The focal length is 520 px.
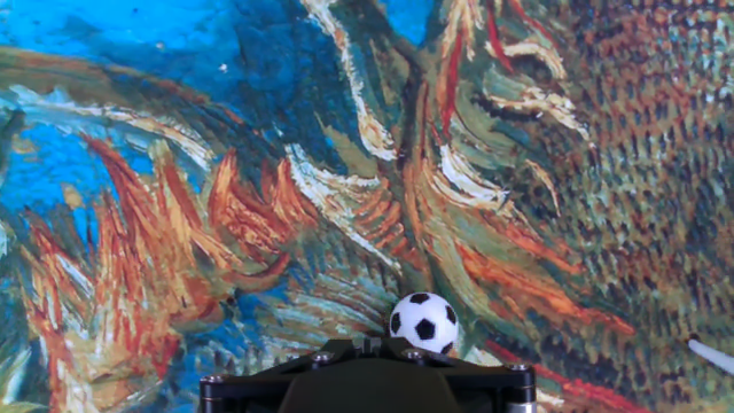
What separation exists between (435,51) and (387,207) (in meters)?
0.087

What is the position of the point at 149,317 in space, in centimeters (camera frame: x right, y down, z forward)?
(-12.0, 5.6, 28.2)

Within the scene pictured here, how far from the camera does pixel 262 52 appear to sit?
0.275 metres

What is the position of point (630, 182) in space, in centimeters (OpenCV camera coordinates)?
(14.1, -1.7, 28.4)

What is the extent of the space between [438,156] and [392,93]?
0.138 ft

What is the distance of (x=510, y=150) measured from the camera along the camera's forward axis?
0.282m

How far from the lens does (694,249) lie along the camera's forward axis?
0.288m

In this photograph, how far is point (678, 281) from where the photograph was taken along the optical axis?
0.289 meters

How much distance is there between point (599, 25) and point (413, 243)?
153mm

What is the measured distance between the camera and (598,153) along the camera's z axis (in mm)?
281

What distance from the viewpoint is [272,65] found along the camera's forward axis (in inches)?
10.84

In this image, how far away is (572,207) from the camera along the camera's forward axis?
28.4 cm

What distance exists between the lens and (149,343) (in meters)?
0.283

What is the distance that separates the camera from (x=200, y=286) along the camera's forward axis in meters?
0.281

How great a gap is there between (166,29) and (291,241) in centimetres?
12.9

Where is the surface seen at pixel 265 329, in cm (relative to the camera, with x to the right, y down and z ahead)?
(-5.8, 6.3, 28.3)

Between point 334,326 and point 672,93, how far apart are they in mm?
224
